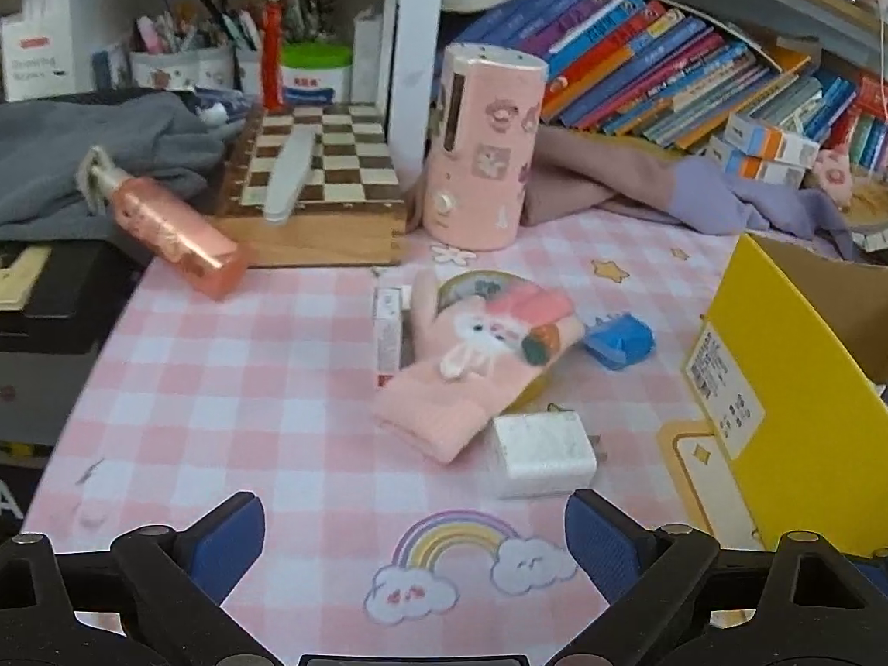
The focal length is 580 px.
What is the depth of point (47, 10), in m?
0.51
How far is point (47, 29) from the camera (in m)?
0.52
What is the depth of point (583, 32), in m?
0.56
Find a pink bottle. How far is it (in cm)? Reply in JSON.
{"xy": [493, 89], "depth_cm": 37.7}
